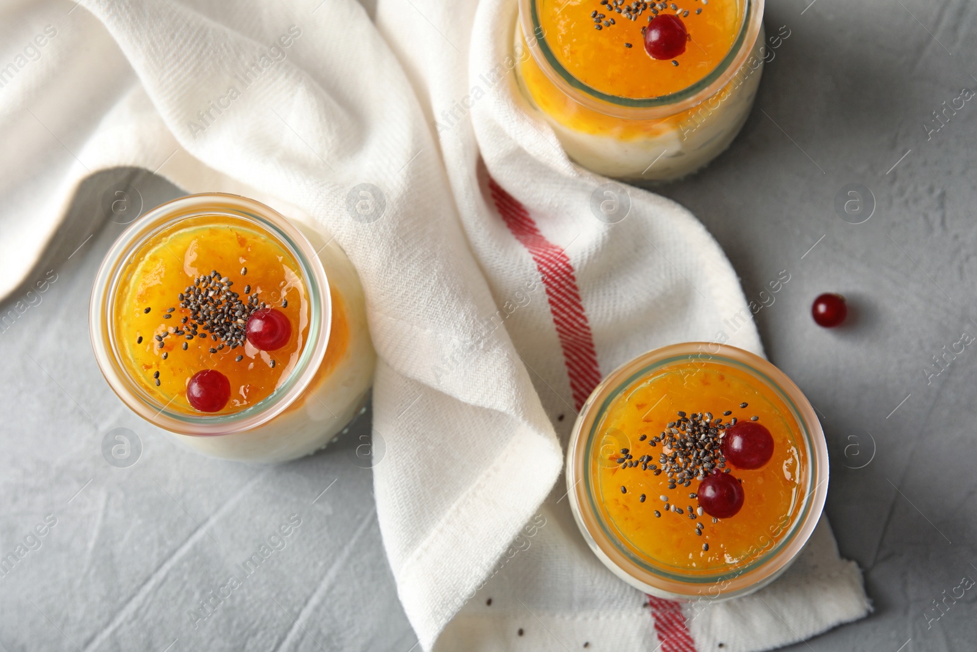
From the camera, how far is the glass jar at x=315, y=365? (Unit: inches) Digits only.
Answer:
13.1
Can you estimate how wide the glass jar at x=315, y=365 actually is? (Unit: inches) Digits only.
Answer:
3.0
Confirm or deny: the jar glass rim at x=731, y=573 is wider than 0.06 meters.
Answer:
Yes
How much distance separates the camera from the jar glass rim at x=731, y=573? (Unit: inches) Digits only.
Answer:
13.2
